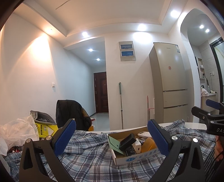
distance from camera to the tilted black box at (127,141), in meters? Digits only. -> 0.27
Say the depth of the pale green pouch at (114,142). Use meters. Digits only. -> 0.29
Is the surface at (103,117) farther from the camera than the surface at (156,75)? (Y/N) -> Y
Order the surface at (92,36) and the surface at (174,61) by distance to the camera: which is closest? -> surface at (174,61)
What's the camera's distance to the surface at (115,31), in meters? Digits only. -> 1.69
